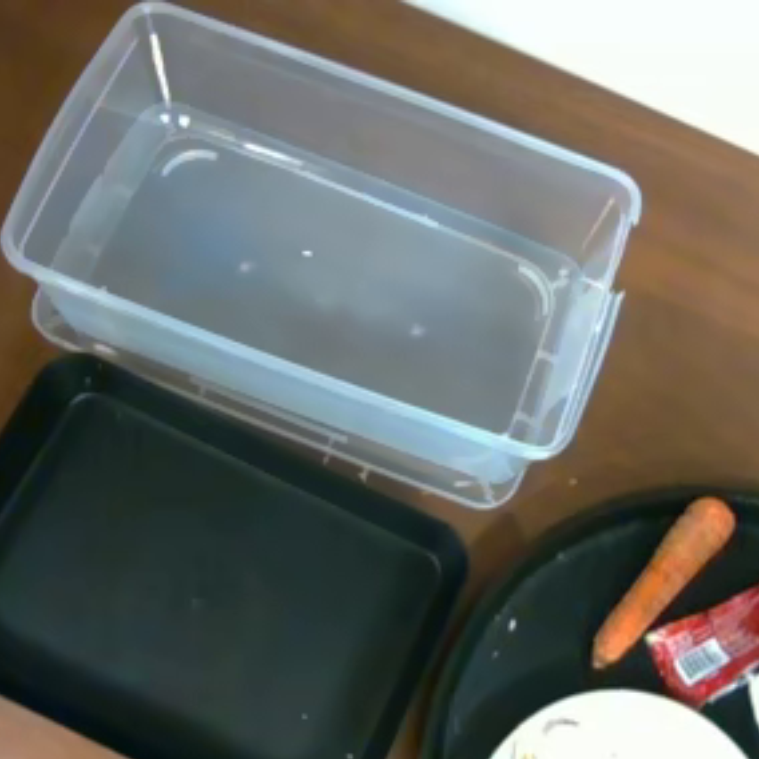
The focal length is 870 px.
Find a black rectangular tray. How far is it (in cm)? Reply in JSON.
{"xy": [180, 602], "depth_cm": 50.3}
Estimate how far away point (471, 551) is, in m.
0.535
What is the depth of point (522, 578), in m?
0.520
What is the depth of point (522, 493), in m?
0.551
